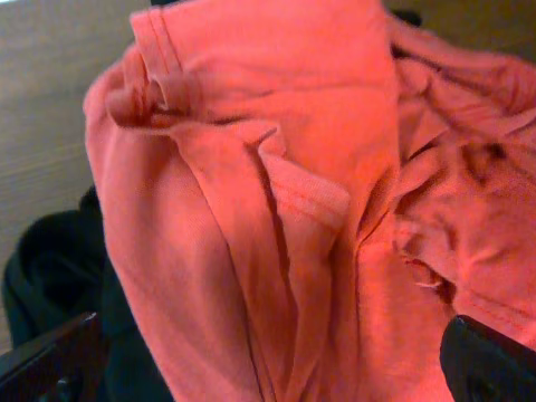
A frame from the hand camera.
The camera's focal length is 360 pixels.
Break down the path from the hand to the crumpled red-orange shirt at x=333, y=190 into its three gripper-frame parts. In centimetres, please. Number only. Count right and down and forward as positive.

+2.1, -2.1, +4.6

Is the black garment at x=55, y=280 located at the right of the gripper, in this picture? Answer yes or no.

no

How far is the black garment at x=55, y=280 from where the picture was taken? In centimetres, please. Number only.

15.6

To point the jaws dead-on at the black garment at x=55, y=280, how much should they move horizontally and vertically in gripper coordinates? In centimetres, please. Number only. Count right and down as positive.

-9.5, +2.6

